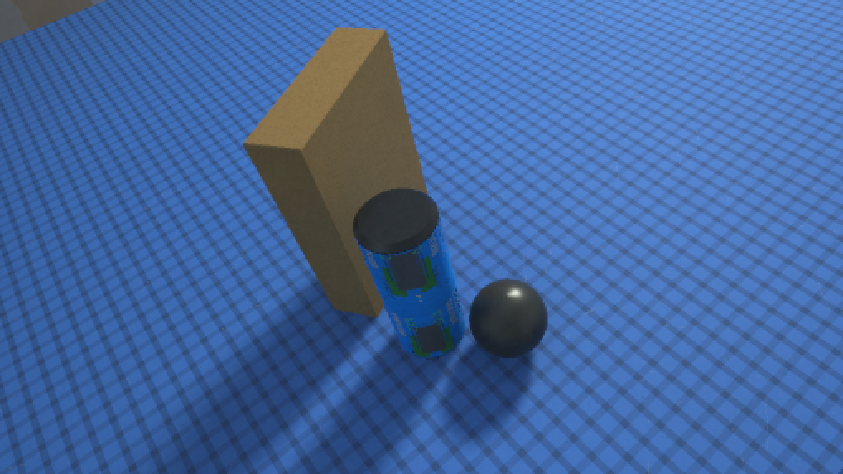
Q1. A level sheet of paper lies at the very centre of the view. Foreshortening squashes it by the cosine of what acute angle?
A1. 42°

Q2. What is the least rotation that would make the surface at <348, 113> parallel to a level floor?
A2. 90°

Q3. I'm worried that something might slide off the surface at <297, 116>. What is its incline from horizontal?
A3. 0°

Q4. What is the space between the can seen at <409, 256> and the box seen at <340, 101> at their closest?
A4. 21 mm

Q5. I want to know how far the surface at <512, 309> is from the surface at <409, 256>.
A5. 89 mm

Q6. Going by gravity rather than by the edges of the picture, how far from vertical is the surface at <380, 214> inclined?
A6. 90°

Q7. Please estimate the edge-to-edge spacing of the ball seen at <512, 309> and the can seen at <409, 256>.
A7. 7 mm

